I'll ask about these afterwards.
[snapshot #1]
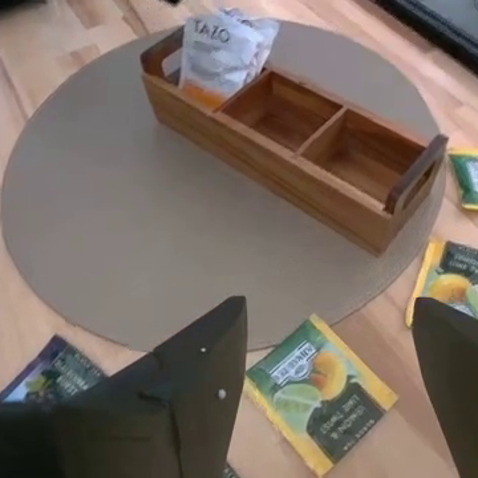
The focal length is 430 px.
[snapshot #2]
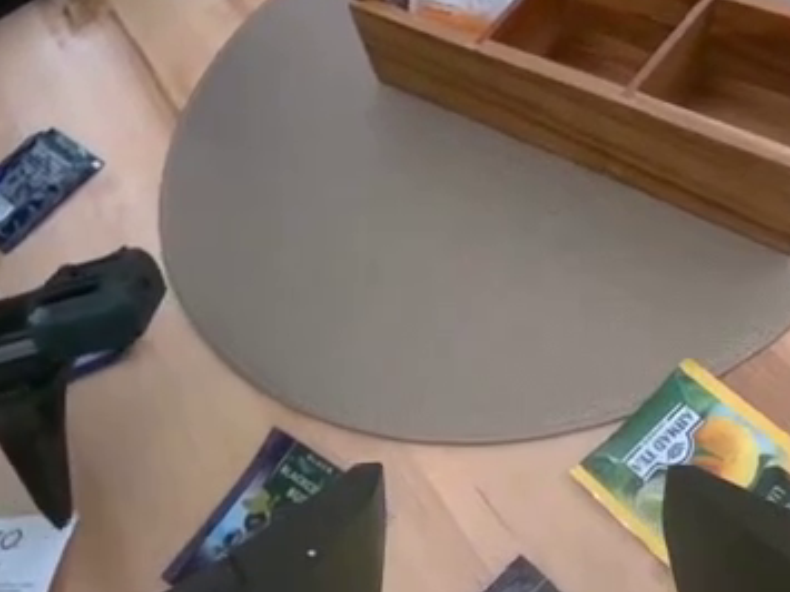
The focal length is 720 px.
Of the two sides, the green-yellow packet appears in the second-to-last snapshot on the right.
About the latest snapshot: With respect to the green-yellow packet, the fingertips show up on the left side of the frame.
